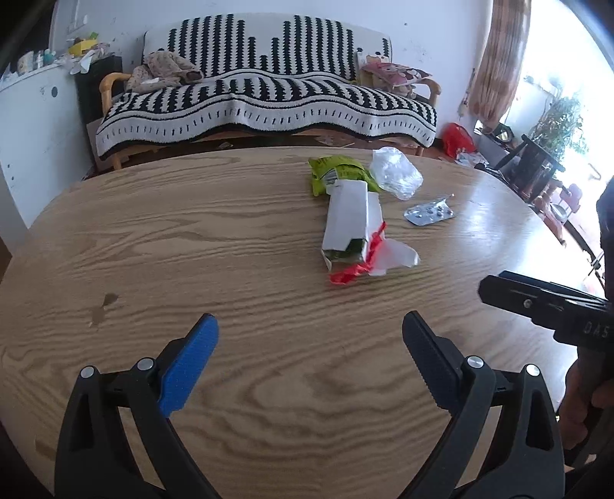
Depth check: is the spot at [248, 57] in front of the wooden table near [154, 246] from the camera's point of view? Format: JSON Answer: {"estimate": false}
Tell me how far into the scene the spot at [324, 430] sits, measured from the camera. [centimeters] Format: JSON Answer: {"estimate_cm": 12.3}
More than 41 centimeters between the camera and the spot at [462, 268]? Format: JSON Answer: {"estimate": false}
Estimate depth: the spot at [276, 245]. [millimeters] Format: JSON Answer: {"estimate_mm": 231}
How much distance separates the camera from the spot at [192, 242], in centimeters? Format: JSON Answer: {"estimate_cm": 22.0}
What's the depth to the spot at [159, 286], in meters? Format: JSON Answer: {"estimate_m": 0.180}
